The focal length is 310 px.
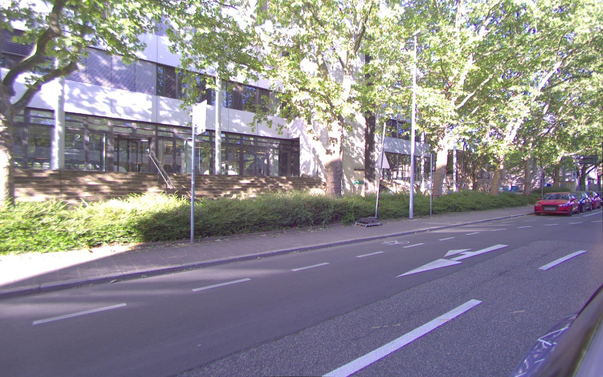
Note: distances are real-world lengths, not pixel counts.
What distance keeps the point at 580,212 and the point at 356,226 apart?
18.3 meters

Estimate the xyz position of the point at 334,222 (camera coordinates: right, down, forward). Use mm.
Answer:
(1400, 1372, 11784)

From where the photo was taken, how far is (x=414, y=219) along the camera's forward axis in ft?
47.2

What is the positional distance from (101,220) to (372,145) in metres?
22.0

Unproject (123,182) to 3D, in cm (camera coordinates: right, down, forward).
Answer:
(-796, -13, 1426)

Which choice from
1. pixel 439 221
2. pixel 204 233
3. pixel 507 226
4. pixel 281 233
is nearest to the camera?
pixel 204 233

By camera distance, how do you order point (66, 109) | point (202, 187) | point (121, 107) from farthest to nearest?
point (121, 107) → point (66, 109) → point (202, 187)

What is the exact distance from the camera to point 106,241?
23.9 ft

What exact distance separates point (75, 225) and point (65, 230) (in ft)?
0.93

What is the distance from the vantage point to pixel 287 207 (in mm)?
10473

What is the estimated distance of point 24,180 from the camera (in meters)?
12.1

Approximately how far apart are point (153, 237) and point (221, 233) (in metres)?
1.84

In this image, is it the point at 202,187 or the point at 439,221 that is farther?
the point at 202,187

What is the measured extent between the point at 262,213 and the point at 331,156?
426cm

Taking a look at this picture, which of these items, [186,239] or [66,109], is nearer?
[186,239]

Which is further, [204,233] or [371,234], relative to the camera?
[371,234]

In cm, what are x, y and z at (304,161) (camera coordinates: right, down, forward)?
(53, -176, 2481)

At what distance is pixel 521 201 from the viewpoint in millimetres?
25361

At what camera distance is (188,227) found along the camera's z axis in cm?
839

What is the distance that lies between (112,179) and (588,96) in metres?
44.0

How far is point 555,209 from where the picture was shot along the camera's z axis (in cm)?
1883

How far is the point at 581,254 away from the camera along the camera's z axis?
7.09m

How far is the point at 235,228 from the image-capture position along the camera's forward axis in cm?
928
